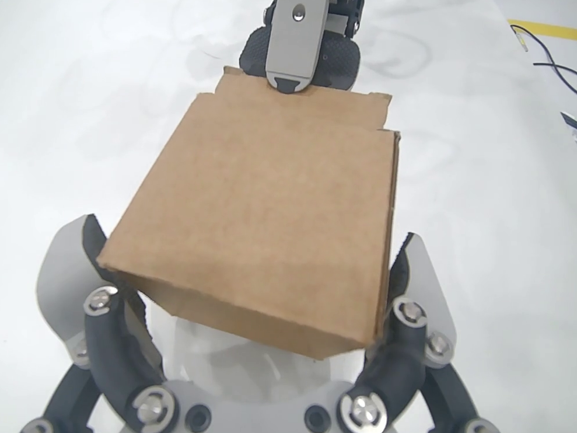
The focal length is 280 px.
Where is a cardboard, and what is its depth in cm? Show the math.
Position in the image: (256, 227)
Edge pixels: (138, 190), (390, 233)
Span in pixels = sqrt((390 - 138)**2 + (233 - 190)**2) = 256 px
Actual span ~ 8.1 cm
Depth = focal length * actual span / span in pixels = 280 * 8.1 / 256 = 8.9 cm
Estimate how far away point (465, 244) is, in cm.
16.9
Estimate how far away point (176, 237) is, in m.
0.082
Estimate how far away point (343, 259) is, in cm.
8.0
